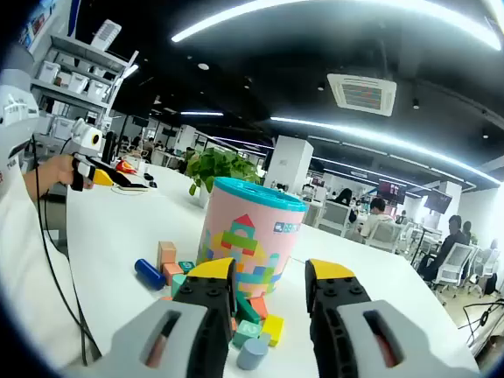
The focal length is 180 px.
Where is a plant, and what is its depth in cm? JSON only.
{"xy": [215, 163], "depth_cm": 75.8}
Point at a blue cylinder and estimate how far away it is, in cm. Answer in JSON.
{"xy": [145, 269], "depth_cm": 23.3}
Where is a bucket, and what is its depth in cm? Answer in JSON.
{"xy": [252, 221], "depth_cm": 29.4}
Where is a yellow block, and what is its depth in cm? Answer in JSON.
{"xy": [273, 323], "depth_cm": 22.0}
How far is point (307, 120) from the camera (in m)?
4.178
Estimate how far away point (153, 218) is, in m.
0.510
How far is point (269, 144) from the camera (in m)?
5.793
